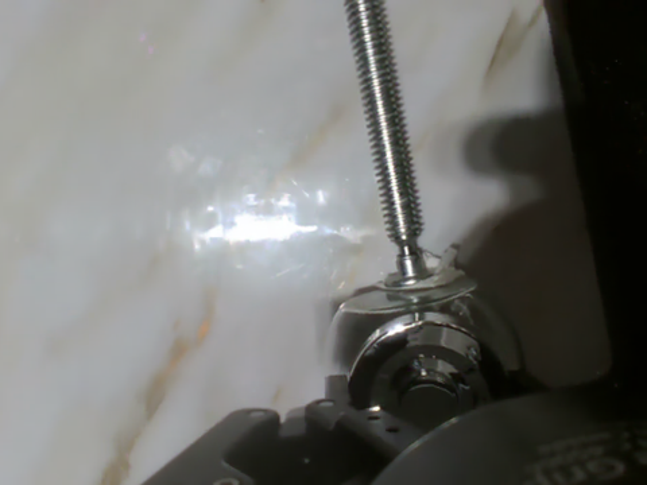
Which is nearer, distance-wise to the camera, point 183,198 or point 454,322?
point 454,322

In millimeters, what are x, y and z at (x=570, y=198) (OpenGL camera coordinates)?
(111, 20, -274)

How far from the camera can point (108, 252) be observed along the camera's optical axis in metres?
0.29

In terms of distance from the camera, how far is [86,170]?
0.933 ft

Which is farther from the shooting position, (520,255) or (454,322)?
(520,255)

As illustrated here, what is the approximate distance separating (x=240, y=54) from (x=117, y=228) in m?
0.10

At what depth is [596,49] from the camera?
0.844 ft

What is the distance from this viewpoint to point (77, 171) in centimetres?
28.5

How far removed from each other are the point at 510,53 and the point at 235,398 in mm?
201

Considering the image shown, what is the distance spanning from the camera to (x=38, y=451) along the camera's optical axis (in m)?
0.30

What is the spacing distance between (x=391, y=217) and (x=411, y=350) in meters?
0.08

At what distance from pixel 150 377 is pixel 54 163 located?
11.0 cm

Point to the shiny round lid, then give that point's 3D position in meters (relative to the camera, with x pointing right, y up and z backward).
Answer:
(415, 369), at (0.030, -0.041, -0.197)

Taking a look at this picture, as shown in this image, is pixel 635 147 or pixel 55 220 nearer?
pixel 635 147

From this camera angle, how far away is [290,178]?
0.917 ft

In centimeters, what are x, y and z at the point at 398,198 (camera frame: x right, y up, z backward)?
(3.2, 1.9, -26.3)

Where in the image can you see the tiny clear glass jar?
(386,313)

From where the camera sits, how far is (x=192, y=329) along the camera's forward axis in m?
0.29

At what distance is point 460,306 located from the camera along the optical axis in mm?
217
